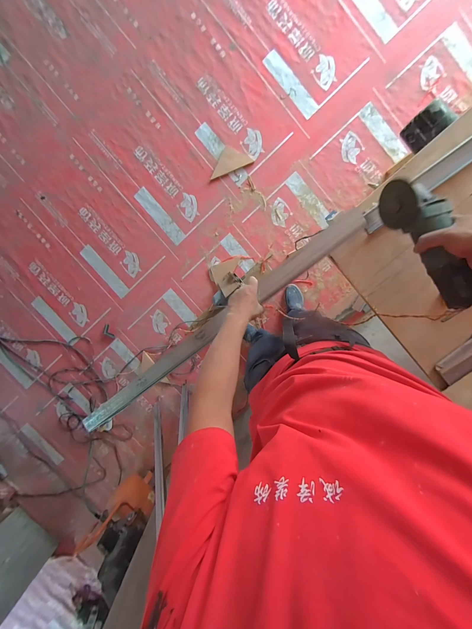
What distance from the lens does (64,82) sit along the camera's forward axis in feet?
4.25

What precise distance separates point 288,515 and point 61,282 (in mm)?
1924

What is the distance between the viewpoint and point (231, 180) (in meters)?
1.41

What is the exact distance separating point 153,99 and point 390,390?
5.956ft

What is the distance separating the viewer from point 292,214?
142.5cm

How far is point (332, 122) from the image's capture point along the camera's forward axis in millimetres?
1338

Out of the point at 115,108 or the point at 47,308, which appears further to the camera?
the point at 47,308

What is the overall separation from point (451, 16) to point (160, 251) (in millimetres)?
2070

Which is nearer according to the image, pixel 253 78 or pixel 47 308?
pixel 253 78

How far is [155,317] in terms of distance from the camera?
1613mm

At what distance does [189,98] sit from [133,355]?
64.84 inches

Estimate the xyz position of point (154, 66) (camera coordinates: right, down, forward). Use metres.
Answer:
(-0.463, -1.405, 1.314)

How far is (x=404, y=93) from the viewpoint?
132.2 cm

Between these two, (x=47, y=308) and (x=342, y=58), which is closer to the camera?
(x=342, y=58)

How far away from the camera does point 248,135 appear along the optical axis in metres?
1.36

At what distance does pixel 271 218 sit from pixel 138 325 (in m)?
1.14

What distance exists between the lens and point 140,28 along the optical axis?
127.8 centimetres

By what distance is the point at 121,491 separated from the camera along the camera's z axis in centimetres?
152.6

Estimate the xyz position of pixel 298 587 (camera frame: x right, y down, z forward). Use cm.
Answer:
(4.3, 19.0, 16.2)

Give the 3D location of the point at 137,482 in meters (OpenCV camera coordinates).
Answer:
(-0.661, 1.128, 1.560)

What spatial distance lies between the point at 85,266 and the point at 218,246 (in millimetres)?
893
